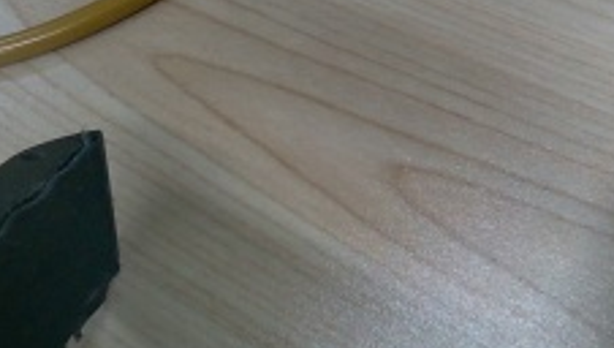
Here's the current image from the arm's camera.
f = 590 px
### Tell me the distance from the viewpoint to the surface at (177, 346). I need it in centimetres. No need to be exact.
Approximately 11cm.

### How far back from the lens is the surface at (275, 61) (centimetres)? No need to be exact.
Approximately 13cm.

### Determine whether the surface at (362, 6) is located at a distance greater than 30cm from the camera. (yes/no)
No.

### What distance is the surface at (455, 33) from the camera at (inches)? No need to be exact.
Approximately 5in.

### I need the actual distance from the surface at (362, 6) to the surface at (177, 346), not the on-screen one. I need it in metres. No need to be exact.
Approximately 0.08m.

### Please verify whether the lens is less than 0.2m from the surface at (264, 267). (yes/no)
Yes.

